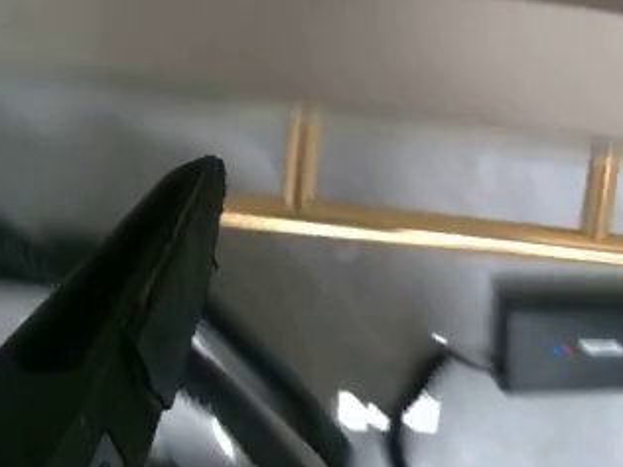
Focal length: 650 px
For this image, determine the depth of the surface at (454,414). about 69.7 cm
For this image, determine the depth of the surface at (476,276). about 66.3 cm
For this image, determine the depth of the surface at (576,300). about 66.5 cm
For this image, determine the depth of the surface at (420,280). about 66.6 cm
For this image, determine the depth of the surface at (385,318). about 67.5 cm
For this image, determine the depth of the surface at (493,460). about 70.8 cm
